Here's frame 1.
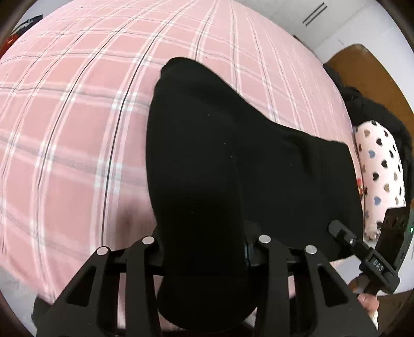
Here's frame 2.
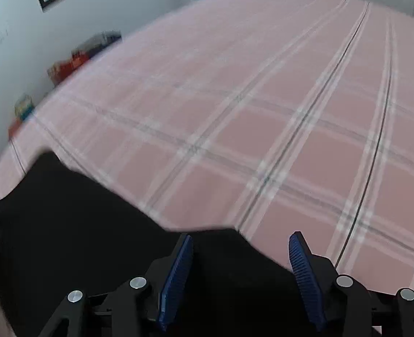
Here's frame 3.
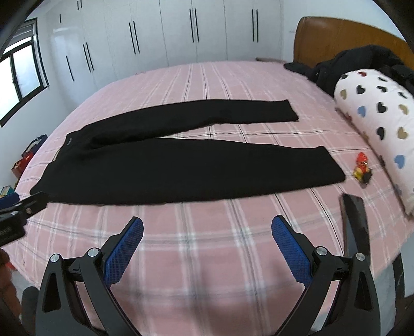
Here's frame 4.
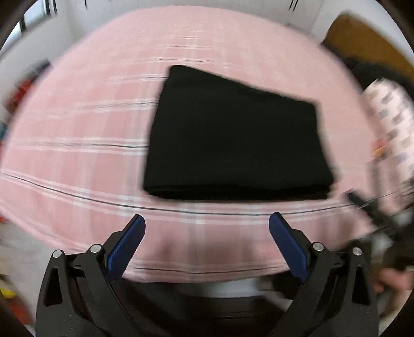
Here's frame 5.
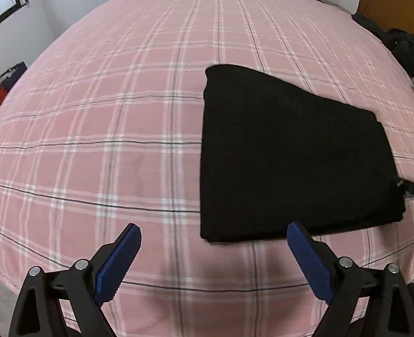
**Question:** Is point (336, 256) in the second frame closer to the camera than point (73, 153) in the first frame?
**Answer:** yes

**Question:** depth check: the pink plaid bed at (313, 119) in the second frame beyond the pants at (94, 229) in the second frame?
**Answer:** yes

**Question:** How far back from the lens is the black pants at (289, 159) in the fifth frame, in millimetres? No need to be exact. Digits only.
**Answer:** 211

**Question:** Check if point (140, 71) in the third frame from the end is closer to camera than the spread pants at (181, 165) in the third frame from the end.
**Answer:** no

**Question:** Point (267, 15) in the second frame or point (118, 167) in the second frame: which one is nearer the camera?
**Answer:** point (118, 167) in the second frame

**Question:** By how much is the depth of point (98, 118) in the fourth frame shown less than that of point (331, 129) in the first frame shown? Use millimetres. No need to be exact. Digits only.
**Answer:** 191

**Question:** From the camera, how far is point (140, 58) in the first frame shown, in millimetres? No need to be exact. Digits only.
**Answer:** 205

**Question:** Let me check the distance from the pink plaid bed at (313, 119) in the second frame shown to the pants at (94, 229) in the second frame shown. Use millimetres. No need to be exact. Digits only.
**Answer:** 213

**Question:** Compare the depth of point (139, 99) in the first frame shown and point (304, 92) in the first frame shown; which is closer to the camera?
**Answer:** point (139, 99) in the first frame shown

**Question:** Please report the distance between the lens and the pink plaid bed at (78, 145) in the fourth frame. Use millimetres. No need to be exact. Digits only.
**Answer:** 210

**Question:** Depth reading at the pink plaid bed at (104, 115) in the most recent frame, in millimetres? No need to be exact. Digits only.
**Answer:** 245

